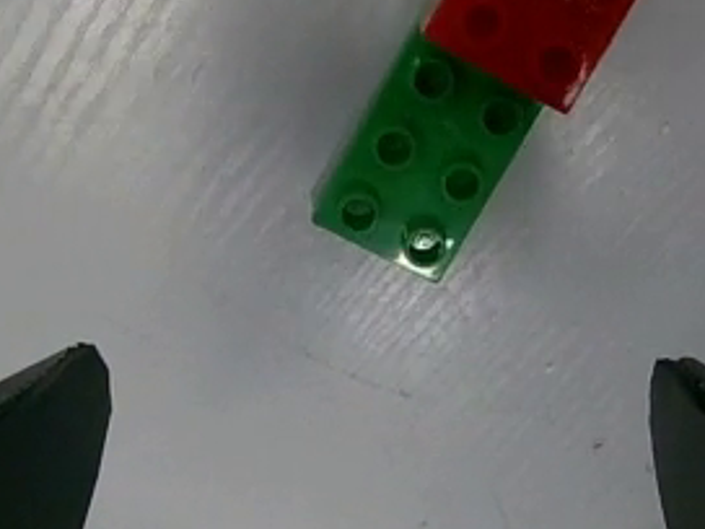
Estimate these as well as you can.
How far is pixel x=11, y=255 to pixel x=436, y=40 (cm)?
It's about 11.0 cm.
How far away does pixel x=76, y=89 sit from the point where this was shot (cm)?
21.9 cm, roughly.
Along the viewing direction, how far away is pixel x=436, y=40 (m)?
It's 0.185 m away.
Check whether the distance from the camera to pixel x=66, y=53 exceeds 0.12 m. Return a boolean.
True
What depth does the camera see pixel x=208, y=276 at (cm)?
23.4 cm from the camera.
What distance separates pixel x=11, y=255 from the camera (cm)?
Approximately 23.3 cm.
